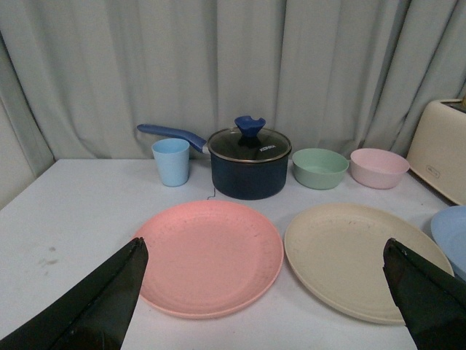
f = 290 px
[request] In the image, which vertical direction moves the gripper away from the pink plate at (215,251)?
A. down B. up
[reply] B.
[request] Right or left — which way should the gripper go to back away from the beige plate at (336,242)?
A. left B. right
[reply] A.
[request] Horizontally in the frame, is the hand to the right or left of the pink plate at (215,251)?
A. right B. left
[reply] A.
